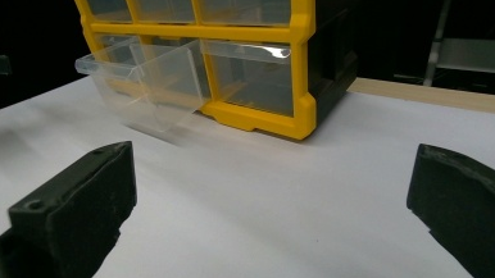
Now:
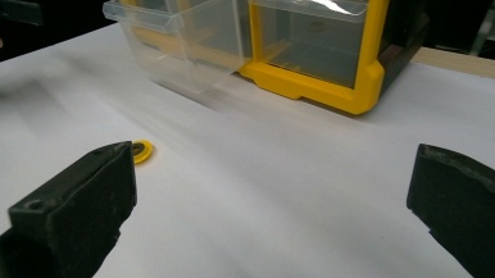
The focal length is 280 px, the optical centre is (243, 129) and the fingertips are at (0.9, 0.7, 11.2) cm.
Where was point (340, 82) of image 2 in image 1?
[284, 113]
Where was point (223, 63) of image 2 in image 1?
[186, 104]
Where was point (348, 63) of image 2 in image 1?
[289, 96]
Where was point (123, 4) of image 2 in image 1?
[94, 59]
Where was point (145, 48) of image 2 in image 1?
[117, 95]
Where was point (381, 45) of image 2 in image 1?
[309, 80]
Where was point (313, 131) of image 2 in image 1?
[264, 156]
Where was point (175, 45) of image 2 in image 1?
[141, 91]
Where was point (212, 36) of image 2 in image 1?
[177, 81]
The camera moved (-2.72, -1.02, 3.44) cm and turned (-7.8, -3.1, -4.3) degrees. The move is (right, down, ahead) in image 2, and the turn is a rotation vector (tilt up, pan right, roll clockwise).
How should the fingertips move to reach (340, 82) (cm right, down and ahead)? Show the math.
Same point in image 1: (284, 113)
Lens distortion: small
Without the rotation = (284, 113) rotated by (7.8, 3.1, 4.3) degrees = (303, 78)
Parallax in x = 303 - 340 = -37 px
Pixels from centre = 303 - 243 = 60 px
Depth = (focal length · move right - pixels from centre · move ahead) / parallax = (280 · (-2.72) - 60 · 3.44) / (-37) = (-761.6 - 206.4) / (-37) = -968 / (-37) = 26.2 cm
Right of the camera = (x - centre x) · depth / focal length = (340 - 243) · 26.2 / 280 = 9.1 cm
Down from the camera = (y - centre y) · depth / focal length = (82 - 129) · 26.2 / 280 = -4.4 cm
Offset = (right, down, depth) - fingertips = (9.1, -4.4, 26.2) - (0.9, 0.7, 11.2) = (8.2, -5.1, 15.0) cm
Between the fingers? no
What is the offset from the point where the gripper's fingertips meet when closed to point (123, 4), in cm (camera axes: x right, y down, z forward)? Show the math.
Same point in image 1: (94, 59)
Lens distortion: small
Without the rotation = (94, 59) rotated by (7.8, 3.1, 4.3) degrees = (114, 8)
Parallax in x = 114 - 123 = -9 px, too small to triangulate
Depth ≈ 26.9 cm
Right of the camera = (x - centre x) · depth / focal length = (123 - 243) · 26.9 / 280 = -11.5 cm
Down from the camera = (y - centre y) · depth / focal length = (4 - 129) · 26.9 / 280 = -12.0 cm
Offset = (right, down, depth) - fingertips = (-11.5, -12.0, 26.9) - (0.9, 0.7, 11.2) = (-12.4, -12.7, 15.7) cm
Between the fingers? no
